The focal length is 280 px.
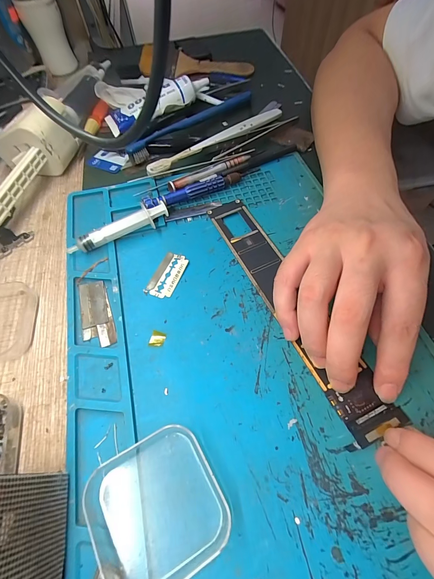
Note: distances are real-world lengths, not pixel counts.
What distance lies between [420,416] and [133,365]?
0.187 meters

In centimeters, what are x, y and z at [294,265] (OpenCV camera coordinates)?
(5.2, -1.6, 18.6)

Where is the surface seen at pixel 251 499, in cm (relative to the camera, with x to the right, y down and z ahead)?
(1.9, 11.6, 15.4)

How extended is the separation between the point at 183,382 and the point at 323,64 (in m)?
0.389

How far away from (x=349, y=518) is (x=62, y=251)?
0.286 meters

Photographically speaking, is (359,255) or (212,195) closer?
(359,255)

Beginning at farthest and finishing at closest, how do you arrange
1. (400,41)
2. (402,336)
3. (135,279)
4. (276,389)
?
1. (400,41)
2. (135,279)
3. (276,389)
4. (402,336)

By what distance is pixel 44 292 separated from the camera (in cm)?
23.3

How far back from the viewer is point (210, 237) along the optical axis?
0.820ft

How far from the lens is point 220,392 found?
0.183m

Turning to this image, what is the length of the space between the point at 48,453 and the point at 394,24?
1.489 ft

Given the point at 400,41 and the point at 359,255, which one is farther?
the point at 400,41

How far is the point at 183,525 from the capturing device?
147mm

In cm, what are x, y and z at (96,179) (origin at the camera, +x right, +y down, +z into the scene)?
(-13.4, -12.2, 30.8)

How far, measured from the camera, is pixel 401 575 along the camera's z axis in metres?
0.136

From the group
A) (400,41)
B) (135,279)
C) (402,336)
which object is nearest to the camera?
(402,336)

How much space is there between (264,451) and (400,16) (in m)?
0.389

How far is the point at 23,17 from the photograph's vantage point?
381 millimetres

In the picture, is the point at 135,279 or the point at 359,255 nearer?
the point at 359,255

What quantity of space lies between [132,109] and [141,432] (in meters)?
0.348

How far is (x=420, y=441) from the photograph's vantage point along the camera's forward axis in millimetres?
141

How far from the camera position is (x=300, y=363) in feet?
0.625

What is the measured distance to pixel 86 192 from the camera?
0.279 metres
